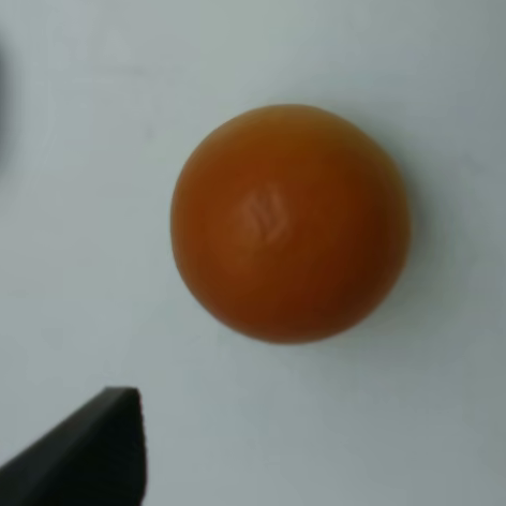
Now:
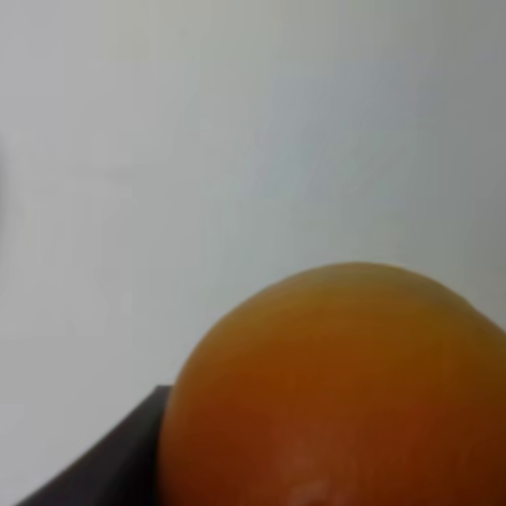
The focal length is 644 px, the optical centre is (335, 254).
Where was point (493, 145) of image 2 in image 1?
out of view
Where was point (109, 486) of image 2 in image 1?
on the gripper
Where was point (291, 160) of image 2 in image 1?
[318, 62]
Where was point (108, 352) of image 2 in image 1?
[129, 279]
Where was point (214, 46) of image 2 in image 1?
out of view
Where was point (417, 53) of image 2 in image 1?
out of view
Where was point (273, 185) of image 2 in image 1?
[299, 93]
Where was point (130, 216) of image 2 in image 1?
[145, 129]
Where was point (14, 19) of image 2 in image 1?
out of view
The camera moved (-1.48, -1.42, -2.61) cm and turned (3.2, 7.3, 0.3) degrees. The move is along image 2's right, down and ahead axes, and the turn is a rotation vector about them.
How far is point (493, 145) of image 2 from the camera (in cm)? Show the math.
Match in image 1: out of view, so can't triangulate
Estimated depth: about 22.1 cm
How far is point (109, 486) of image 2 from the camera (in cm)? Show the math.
Match in image 1: it moves with the camera, so can't triangulate
Estimated depth: about 9.6 cm
